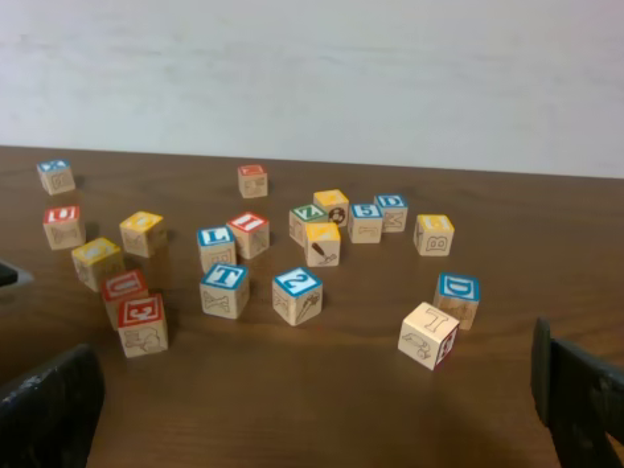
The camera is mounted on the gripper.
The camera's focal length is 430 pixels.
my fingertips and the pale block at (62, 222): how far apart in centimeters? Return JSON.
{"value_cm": 39.0}
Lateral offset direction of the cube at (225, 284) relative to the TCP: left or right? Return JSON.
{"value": "left"}
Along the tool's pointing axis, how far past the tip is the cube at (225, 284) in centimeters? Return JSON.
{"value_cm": 21.1}
